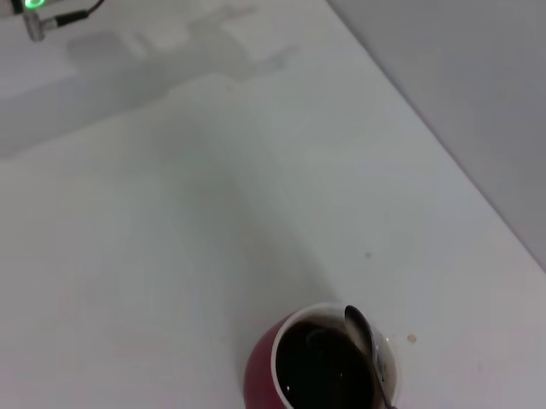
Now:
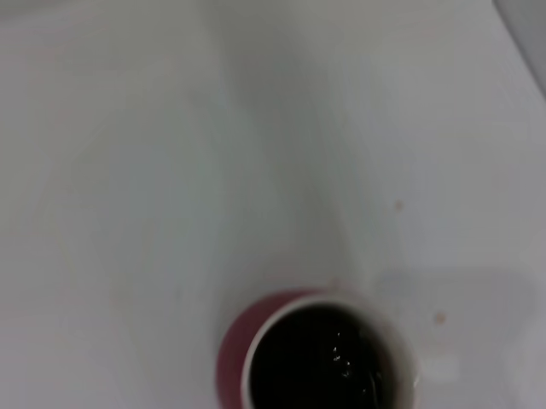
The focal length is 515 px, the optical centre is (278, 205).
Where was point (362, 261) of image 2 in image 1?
[344, 298]
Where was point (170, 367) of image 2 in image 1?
[206, 394]
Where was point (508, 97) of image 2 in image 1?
[432, 171]
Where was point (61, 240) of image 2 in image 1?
[112, 303]
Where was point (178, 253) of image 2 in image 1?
[202, 305]
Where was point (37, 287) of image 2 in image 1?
[96, 341]
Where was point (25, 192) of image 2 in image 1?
[81, 270]
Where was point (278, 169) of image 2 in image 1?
[270, 236]
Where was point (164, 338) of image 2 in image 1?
[198, 372]
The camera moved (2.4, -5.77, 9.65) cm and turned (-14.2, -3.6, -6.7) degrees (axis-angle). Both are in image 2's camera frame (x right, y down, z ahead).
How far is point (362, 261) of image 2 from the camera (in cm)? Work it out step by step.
Match in image 1: (344, 298)
Lens distortion: small
With the camera's turn undone = (344, 298) rotated by (14.2, 3.6, 6.7) degrees = (372, 179)
Disparity in y = 179 - 261 = -82 px
Pixels from centre = 179 - 205 = -26 px
Depth = (focal length * move down - pixels from centre * move ahead) / disparity = (515 * (-5.77) - (-26) * 9.65) / (-82) = (-2971.55 - (-250.9)) / (-82) = -2720.65 / (-82) = 33.2 cm
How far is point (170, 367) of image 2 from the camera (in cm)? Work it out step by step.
Match in image 1: (206, 394)
Lens distortion: small
With the camera's turn undone = (206, 394) rotated by (14.2, 3.6, 6.7) degrees = (229, 251)
Disparity in y = 251 - 367 = -116 px
Pixels from centre = 251 - 205 = 46 px
Depth = (focal length * move down - pixels from centre * move ahead) / disparity = (515 * (-5.77) - 46 * 9.65) / (-116) = (-2971.55 - 443.9) / (-116) = -3415.45 / (-116) = 29.4 cm
